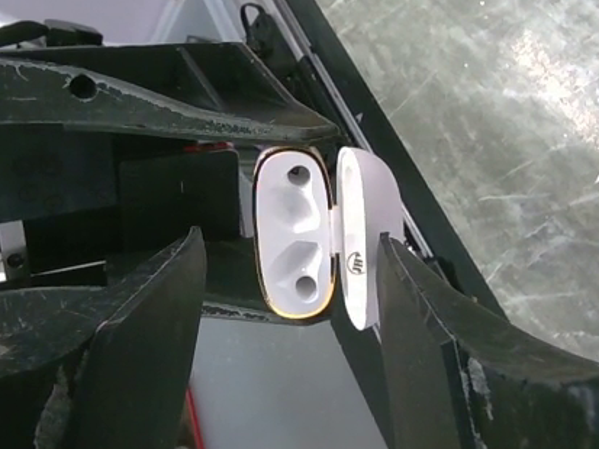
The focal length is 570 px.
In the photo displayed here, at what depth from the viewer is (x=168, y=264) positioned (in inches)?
4.73

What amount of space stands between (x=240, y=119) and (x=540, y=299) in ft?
0.914

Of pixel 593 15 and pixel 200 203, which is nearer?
pixel 200 203

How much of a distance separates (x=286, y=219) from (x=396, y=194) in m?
0.032

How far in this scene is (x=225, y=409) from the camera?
0.673 m

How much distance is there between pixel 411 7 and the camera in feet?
1.449

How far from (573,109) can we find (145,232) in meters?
0.270

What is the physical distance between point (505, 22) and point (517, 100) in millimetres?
56

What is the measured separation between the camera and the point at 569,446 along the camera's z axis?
0.158ft

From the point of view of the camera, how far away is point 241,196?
9.75 inches

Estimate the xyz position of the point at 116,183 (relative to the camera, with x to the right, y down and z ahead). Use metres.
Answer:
(-0.071, -0.016, 0.221)

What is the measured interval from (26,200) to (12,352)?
0.146 meters

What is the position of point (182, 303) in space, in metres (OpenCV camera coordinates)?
(-0.026, 0.017, 0.127)

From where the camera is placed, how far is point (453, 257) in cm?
42.7

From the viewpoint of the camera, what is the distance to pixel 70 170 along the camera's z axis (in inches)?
8.27

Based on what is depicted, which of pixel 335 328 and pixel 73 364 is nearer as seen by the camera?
pixel 73 364

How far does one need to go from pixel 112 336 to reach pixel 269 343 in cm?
52.8

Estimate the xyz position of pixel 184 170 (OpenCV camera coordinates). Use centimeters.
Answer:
(-4.6, -2.2, 23.1)

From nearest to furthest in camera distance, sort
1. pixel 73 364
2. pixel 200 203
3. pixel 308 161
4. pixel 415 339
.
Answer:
pixel 73 364, pixel 415 339, pixel 308 161, pixel 200 203

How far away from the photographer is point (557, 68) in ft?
1.156

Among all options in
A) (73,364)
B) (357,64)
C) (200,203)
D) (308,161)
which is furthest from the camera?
(357,64)

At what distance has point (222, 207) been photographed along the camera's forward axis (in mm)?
244

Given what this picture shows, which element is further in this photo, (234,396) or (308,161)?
(234,396)
